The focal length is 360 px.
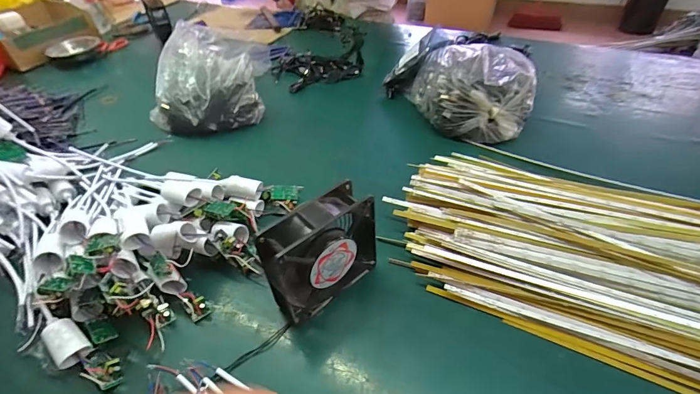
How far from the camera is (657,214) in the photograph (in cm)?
41.0

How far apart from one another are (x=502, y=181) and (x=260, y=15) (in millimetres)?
1002

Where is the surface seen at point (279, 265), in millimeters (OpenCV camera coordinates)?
(-62, 60, 320)

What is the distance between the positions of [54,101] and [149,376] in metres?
0.714

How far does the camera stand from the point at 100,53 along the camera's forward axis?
3.285ft

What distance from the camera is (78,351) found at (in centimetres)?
37.3

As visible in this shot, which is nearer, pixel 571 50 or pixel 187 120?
pixel 187 120

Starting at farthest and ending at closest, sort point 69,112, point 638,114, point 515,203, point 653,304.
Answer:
1. point 69,112
2. point 638,114
3. point 515,203
4. point 653,304

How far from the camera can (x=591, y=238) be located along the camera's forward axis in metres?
0.396

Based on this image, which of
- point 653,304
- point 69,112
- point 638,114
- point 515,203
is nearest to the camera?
point 653,304

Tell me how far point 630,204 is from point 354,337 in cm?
35.7

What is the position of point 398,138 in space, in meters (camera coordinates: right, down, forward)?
(0.090, -0.109, 0.676)

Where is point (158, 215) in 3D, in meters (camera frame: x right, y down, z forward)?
(-0.242, 0.023, 0.460)

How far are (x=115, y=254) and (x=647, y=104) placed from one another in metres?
0.867

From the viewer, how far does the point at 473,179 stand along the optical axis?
464 millimetres

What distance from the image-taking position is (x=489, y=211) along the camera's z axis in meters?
0.448

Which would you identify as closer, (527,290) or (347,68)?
(527,290)

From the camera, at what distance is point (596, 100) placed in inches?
27.56

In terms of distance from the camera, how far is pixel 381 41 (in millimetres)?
1007

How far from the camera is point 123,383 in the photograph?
1.174 ft

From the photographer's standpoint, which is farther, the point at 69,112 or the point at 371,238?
the point at 69,112

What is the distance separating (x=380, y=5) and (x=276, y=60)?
0.578 metres

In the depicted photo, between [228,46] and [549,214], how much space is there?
28.05 inches
